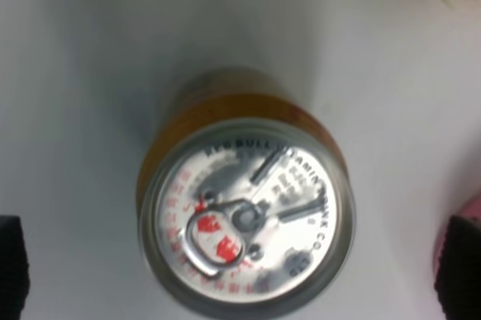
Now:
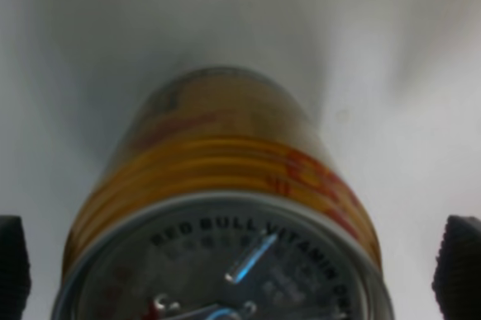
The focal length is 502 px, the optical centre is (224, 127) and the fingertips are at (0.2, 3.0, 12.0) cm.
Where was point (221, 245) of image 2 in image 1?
[248, 157]
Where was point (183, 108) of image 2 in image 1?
[216, 84]
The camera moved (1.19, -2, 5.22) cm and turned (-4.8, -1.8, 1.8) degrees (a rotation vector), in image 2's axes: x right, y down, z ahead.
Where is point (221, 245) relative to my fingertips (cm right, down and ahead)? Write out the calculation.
Same point in image 1: (248, 157)
Lens distortion: small
Corrected for the turn = (248, 157) rotated by (4.8, 1.8, -1.8) degrees = (264, 114)
Shift in y = 114 - 245 = -131 px
Pixels from centre = 114 - 127 = -13 px
Depth = (focal length × move down - pixels from centre × move ahead) / shift = (502 × (-2) - (-13) × 5.22) / (-131) = (-1004 - (-67.86)) / (-131) = -936.14 / (-131) = 7.1 cm
Right of the camera = (x - centre x) × depth / focal length = (221 - 224) × 7.1 / 502 = 0.0 cm
Down from the camera = (y - centre y) × depth / focal length = (245 - 127) × 7.1 / 502 = 1.7 cm
From the fingertips = (right, down, depth) - fingertips = (0.0, 1.7, 7.1) - (0.2, 3.0, 12.0) = (-0.2, -1.3, -4.9) cm
Would the fingertips close on that exact spot? no
